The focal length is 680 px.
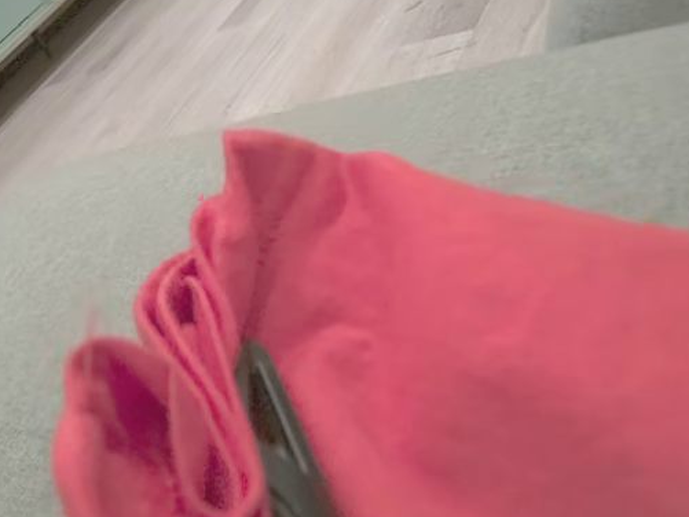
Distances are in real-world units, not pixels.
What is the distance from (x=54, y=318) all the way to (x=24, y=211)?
0.17m

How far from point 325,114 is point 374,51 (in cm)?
94.7

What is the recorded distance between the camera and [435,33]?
119.6cm

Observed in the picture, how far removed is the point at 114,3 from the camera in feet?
7.98

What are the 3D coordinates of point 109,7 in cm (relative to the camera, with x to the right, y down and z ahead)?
(-85.7, -92.7, 244.2)

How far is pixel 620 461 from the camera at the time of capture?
125 mm

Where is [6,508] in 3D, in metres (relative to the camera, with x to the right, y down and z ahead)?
(-0.109, 0.082, 0.200)

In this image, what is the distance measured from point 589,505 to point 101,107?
1.74m

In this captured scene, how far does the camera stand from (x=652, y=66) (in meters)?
0.26

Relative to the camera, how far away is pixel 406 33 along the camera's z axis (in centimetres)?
124.8

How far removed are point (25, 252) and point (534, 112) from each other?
266 millimetres

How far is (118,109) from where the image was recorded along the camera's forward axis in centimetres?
159.5

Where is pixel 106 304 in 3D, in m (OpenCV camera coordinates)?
(-0.098, 0.019, 0.268)

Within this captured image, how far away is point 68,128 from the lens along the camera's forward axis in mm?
1674

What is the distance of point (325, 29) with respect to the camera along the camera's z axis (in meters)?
1.41

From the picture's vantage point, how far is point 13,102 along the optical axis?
210.0cm
